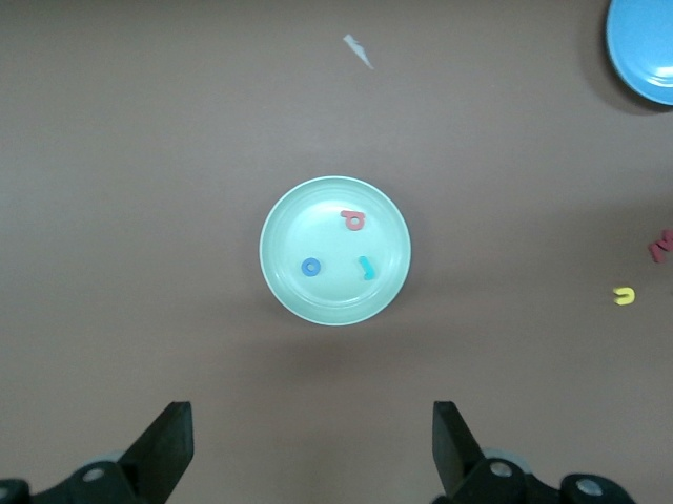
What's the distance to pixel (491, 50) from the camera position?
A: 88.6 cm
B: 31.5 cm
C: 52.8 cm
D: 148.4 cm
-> C: 52.8 cm
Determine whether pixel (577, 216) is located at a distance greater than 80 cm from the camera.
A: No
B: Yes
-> A: No
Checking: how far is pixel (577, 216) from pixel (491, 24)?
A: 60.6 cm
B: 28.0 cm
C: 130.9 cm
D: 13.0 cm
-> B: 28.0 cm
